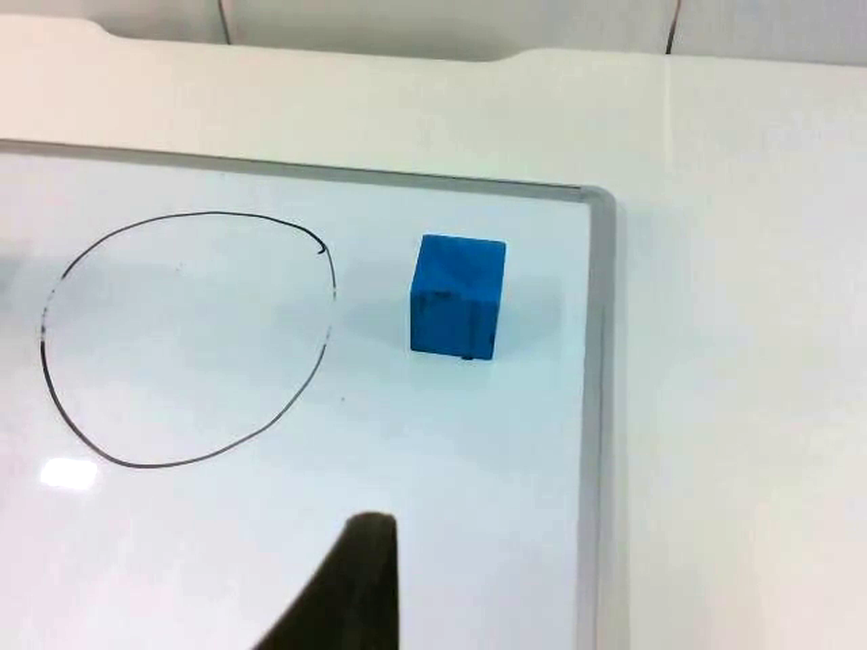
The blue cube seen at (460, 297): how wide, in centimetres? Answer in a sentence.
It measures about 4.9 centimeters.
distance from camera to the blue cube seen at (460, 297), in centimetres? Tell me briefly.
45.2 centimeters.
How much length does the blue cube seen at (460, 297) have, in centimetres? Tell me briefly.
Somewhere around 6.9 centimeters.
